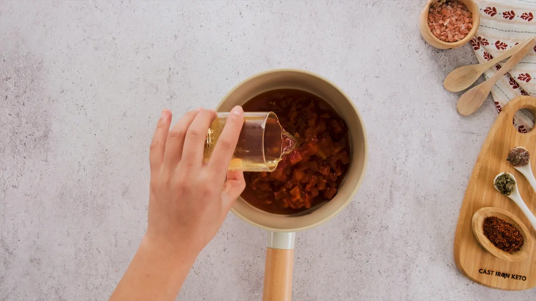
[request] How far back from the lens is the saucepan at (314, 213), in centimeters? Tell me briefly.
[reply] Estimated at 54.4cm.
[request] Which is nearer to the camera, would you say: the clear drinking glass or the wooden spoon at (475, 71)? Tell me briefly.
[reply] The clear drinking glass is closest.
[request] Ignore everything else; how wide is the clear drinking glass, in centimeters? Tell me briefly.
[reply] It's about 6.1cm across.
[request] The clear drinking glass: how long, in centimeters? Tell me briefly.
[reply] 9.2cm end to end.
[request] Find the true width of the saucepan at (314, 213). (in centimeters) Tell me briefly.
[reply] Somewhere near 18.2cm.
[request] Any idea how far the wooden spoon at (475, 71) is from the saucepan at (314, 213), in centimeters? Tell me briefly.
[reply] I get 31.8cm.
